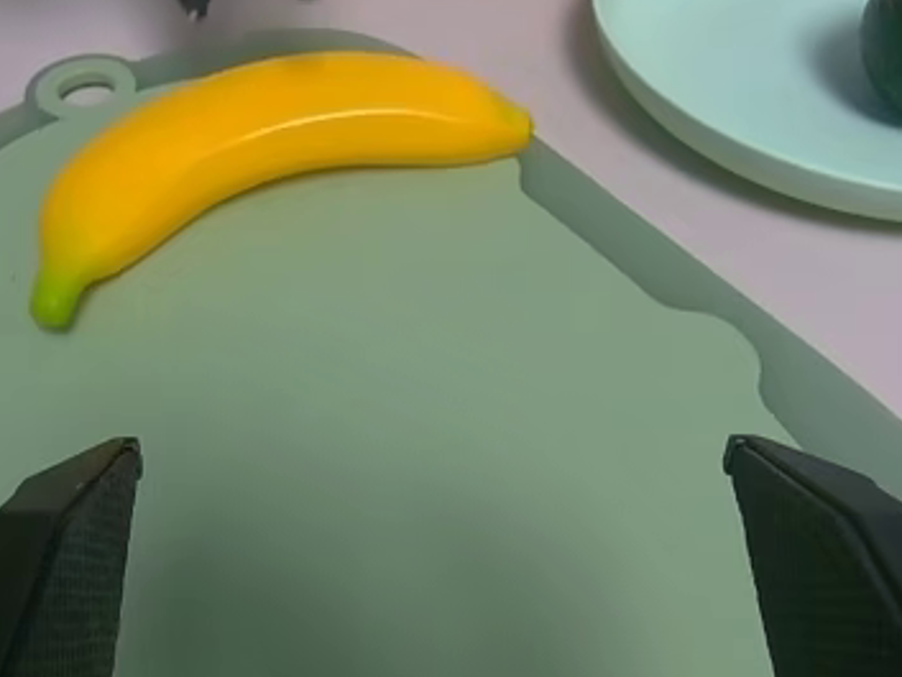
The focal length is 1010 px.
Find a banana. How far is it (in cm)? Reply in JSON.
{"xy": [259, 121], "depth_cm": 31.0}
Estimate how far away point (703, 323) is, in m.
0.280
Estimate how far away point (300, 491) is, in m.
0.251
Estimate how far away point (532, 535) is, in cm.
24.1
